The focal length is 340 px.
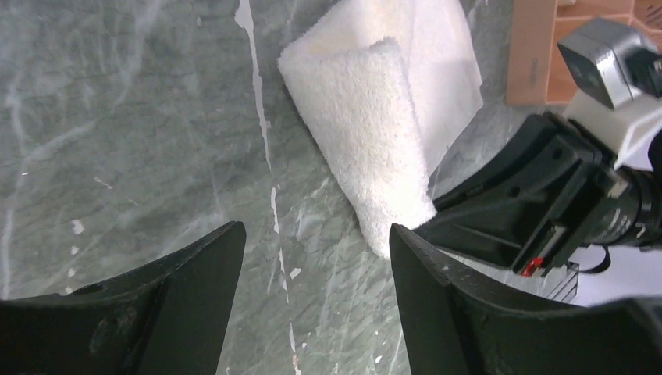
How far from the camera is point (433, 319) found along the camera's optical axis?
0.283 ft

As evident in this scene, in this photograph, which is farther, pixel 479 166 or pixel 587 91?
pixel 479 166

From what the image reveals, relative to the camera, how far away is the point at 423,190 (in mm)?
221

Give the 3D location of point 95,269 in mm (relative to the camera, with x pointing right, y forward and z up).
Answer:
(-112, 159, -38)

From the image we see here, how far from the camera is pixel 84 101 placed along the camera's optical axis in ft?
0.482

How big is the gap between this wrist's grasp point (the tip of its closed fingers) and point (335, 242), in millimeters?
107

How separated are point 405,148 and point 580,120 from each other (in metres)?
0.126

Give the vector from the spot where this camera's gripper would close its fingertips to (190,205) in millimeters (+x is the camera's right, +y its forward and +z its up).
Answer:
(-70, 33, 9)

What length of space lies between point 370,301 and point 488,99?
245 millimetres

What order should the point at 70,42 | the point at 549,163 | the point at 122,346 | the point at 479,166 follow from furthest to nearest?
1. the point at 479,166
2. the point at 549,163
3. the point at 70,42
4. the point at 122,346

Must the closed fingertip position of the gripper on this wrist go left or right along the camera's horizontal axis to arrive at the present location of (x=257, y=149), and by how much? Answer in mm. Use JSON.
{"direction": "left", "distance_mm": 37}

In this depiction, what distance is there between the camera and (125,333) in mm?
63

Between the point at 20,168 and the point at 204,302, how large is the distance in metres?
0.106

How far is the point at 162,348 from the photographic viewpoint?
0.076 meters

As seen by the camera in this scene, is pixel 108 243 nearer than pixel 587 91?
Yes

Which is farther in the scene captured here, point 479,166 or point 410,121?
point 479,166

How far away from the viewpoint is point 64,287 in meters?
0.153

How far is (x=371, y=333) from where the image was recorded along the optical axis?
298 millimetres

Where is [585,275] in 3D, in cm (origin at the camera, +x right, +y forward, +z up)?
(51.5, 67.2, -17.3)

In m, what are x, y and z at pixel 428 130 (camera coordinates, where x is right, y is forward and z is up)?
(0.085, 0.292, 0.052)

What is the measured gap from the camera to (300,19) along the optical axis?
0.206 m

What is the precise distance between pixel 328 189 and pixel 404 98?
0.090m

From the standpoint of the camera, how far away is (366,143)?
195 mm

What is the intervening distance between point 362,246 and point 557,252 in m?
0.135

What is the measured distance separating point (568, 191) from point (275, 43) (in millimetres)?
197

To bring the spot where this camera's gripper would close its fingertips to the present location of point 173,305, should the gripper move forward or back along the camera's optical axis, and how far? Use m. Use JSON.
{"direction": "back", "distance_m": 0.068}

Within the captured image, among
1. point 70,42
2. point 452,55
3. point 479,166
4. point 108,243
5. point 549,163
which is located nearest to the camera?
point 70,42
